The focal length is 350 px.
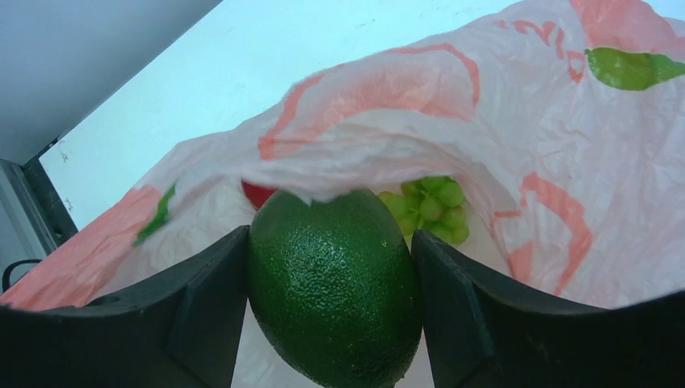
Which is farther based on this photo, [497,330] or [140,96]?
[140,96]

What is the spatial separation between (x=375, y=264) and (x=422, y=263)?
0.081 ft

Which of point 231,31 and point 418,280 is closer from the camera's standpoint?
point 418,280

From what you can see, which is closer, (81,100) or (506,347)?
(506,347)

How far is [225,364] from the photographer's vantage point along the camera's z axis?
0.360 feet

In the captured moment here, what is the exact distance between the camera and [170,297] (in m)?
0.07

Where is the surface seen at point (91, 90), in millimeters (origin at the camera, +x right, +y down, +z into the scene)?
(-336, -140, 469)

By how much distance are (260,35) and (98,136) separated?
0.23m

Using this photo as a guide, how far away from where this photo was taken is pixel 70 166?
1.350ft

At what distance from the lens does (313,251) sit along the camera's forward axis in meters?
0.11

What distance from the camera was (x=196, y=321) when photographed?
0.286 feet

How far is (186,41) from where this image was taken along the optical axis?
448mm

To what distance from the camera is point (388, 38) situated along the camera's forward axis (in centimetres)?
37.7

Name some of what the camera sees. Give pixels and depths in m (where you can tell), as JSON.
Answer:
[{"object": "red fruit", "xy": [257, 194]}, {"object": "dark green oval fruit", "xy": [331, 315], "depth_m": 0.107}]

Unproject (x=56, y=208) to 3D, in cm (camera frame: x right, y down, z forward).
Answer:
(-32.8, 1.7, 40.1)

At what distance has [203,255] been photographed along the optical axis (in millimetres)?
110

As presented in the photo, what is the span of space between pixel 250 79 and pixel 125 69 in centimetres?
21.5

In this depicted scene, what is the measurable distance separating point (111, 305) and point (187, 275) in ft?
0.08
